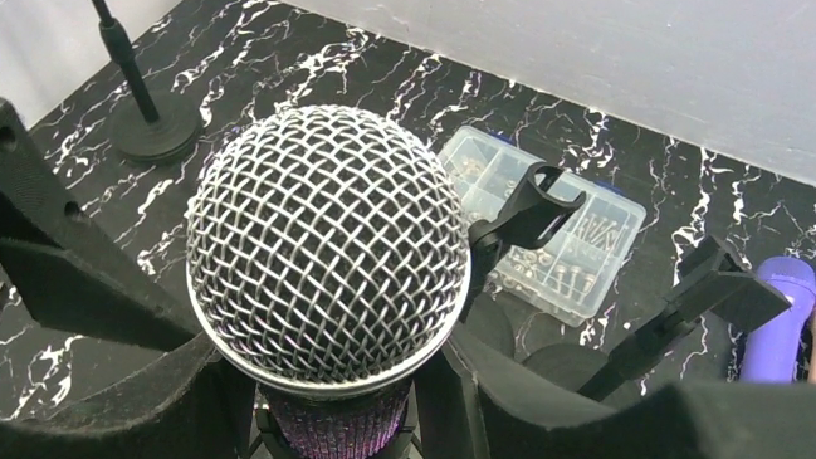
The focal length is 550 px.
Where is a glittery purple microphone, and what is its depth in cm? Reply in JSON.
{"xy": [330, 245], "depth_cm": 8.2}
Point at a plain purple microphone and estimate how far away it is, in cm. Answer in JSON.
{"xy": [771, 357], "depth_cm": 44.4}
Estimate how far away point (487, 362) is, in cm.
8.9
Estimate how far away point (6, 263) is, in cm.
17.2
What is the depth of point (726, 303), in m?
0.274
